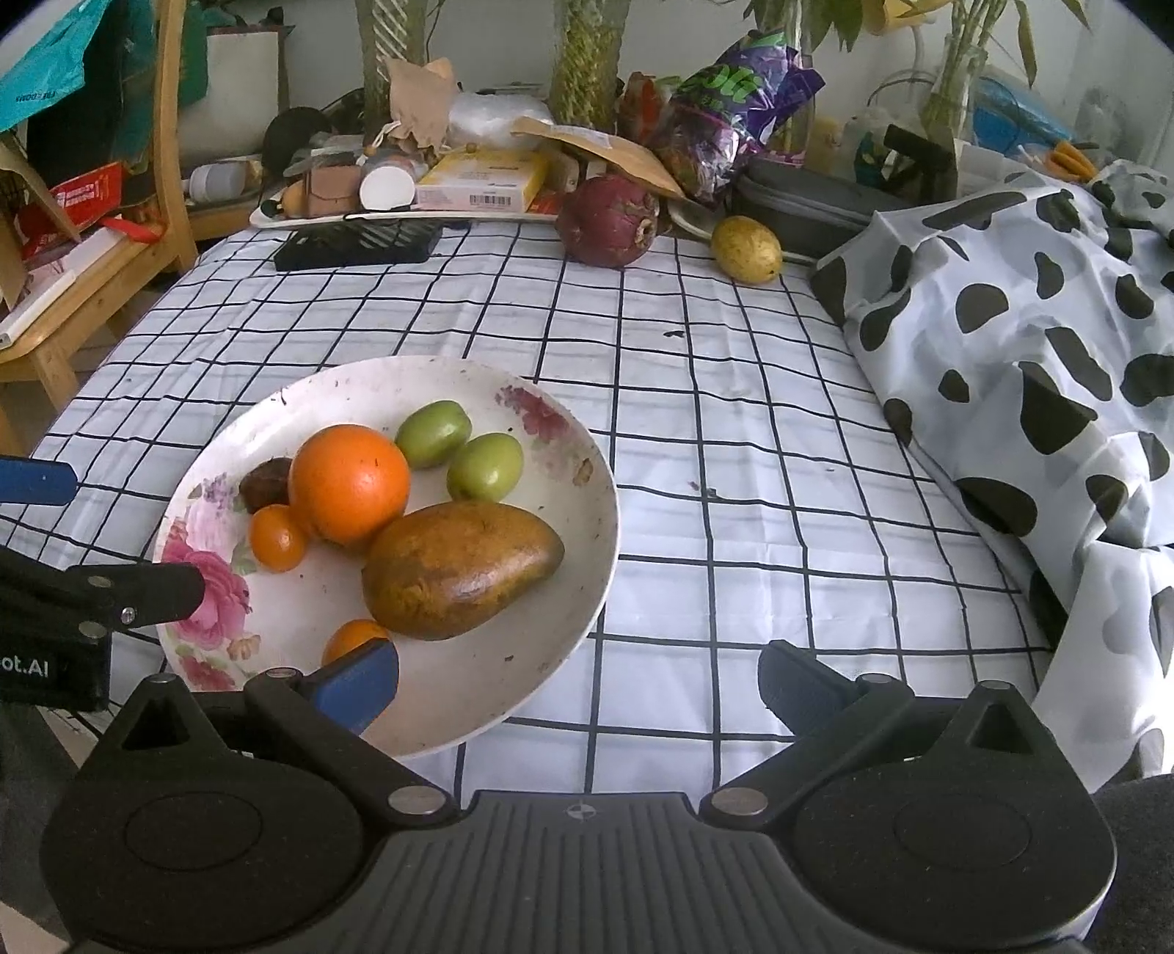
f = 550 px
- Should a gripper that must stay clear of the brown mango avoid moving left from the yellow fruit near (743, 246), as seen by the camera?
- Yes
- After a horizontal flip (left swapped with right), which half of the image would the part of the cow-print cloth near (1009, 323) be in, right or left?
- Left
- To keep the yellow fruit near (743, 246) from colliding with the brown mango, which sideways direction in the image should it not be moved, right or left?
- Left
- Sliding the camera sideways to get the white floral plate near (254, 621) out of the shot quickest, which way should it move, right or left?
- Right
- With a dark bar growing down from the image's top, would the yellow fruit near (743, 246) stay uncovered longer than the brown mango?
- No
